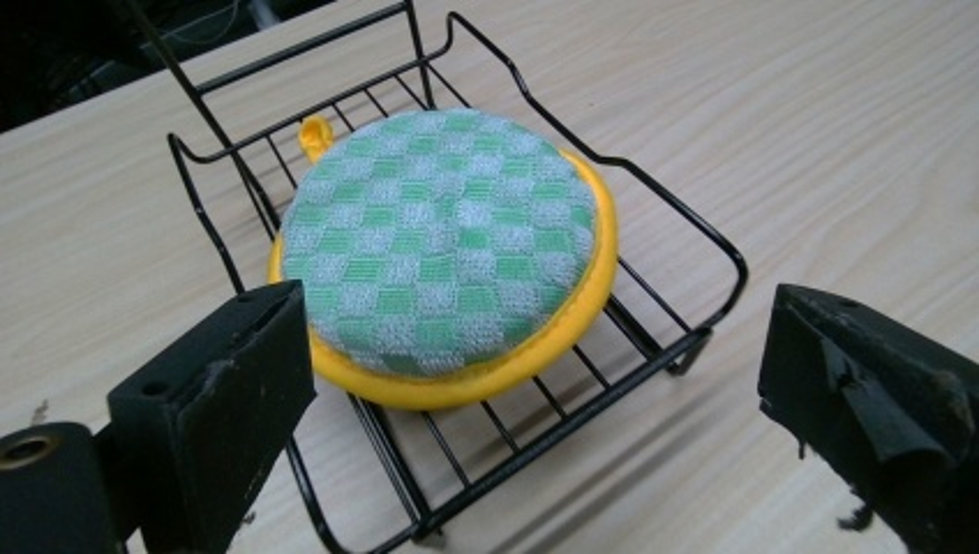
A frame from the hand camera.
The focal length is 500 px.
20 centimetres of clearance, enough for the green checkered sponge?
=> Yep.
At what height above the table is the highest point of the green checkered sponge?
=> ~7 centimetres.
